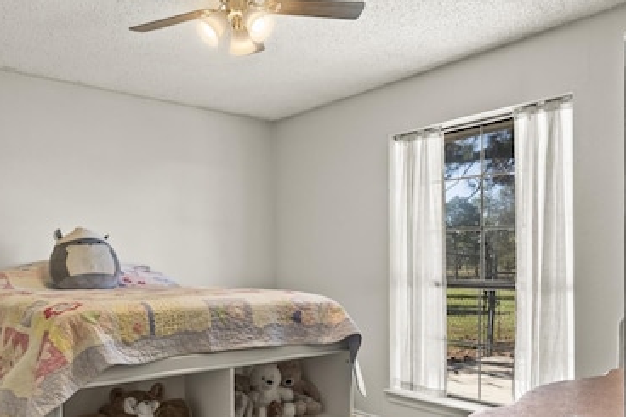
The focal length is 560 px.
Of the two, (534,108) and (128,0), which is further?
(534,108)

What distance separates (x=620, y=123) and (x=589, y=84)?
27 cm

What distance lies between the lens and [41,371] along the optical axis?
169 centimetres

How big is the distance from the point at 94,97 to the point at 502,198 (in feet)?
9.24

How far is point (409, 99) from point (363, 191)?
0.71m

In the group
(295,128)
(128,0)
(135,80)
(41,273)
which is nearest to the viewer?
(128,0)

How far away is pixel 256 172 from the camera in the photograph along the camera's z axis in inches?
191

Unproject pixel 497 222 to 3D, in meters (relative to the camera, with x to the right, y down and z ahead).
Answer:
(1.12, 0.10, 3.65)

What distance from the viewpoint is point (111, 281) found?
10.2 feet

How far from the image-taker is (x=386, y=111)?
4106 mm

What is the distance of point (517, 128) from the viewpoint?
341cm

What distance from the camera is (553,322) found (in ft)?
10.4

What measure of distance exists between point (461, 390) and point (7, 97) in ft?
11.5

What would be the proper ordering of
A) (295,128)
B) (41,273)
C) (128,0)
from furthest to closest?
1. (295,128)
2. (41,273)
3. (128,0)

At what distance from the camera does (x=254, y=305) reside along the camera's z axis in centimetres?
231

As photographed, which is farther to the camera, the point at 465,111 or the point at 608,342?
the point at 465,111

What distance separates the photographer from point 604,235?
120 inches

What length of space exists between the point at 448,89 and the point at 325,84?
0.83 metres

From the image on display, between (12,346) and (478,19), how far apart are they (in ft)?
9.00

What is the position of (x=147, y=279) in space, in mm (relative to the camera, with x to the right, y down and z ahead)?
(-1070, 461, 3455)

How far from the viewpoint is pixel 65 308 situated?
1.89m

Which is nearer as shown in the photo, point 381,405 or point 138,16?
point 138,16

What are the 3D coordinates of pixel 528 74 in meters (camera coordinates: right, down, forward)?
(1.18, -0.74, 3.39)
